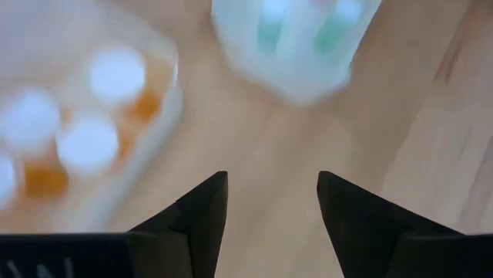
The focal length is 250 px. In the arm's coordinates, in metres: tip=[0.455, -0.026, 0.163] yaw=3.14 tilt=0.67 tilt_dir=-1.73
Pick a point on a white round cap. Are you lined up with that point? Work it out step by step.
White round cap: at (88, 143)
Spot straight below the gripper: (239, 206)
Gap right in the image ~ -0.127 m
Gap up in the image ~ 0.044 m
Image right, in the arm's axes = (cos(yaw), sin(yaw)) = (cos(3.14), sin(3.14)) = (-1.000, 0.002)
Image up, in the arm's axes = (-sin(yaw), cos(yaw)) = (-0.002, -1.000)
Move = gap right * image right + gap up * image up = -0.127 * (-1.000, 0.002) + 0.044 * (-0.002, -1.000) = (0.127, -0.044) m
New position = tip + move = (0.455, -0.026) + (0.127, -0.044) = (0.582, -0.070) m
Length of the move = sqrt(0.127**2 + (-0.044)**2) = 0.134 m
Lined up (within 0.02 m)? 0.134 >= 0.02, so no
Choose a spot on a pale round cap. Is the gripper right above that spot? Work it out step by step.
Pale round cap: at (29, 114)
Spot straight below the gripper: (239, 206)
Gap right in the image ~ -0.172 m
Gap up in the image ~ 0.065 m
Image right, in the arm's axes = (cos(yaw), sin(yaw)) = (cos(3.14), sin(3.14)) = (-1.000, 0.002)
Image up, in the arm's axes = (-sin(yaw), cos(yaw)) = (-0.002, -1.000)
Move = gap right * image right + gap up * image up = -0.172 * (-1.000, 0.002) + 0.065 * (-0.002, -1.000) = (0.172, -0.065) m
New position = tip + move = (0.455, -0.026) + (0.172, -0.065) = (0.627, -0.091) m
Length of the move = sqrt(0.172**2 + (-0.065)**2) = 0.184 m
Lined up (within 0.02 m)? 0.184 >= 0.02, so no
